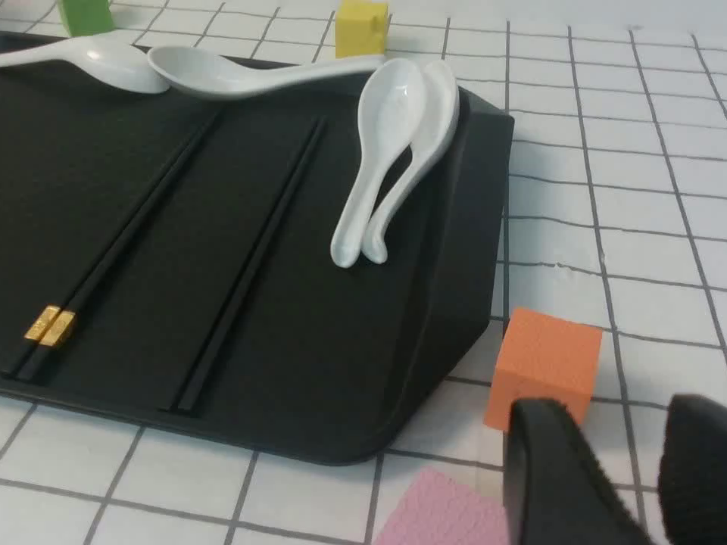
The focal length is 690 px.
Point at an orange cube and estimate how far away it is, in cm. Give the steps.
Position in the image: (546, 363)
Opposite edges: (495, 365), (593, 389)
Size in the image = sqrt((593 - 495)**2 + (389 - 365)**2) = 101 px
Physical size ~ 3.1 cm
Distance from the camera = focal length * physical size / size in the image = 690 * 3.1 / 101 = 21.2 cm
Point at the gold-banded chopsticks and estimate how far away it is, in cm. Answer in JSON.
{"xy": [119, 241], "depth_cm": 35.5}
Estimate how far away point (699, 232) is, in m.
0.334
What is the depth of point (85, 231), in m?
0.365
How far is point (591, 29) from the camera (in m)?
0.498
